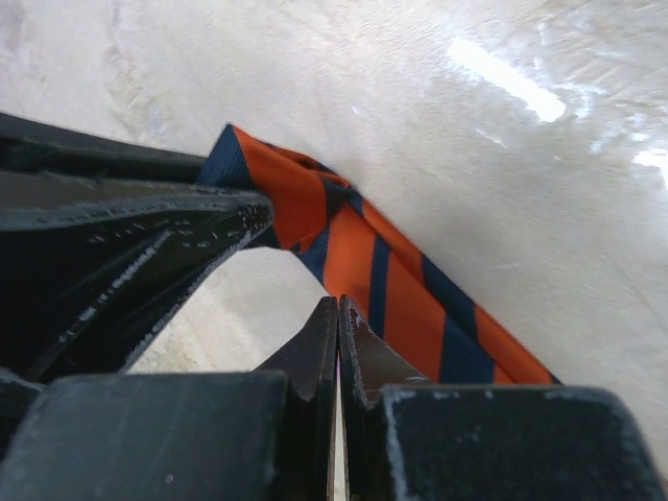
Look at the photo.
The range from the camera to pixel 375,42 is 163mm.
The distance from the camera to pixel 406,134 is 160mm.
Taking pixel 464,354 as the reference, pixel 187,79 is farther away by 71mm.
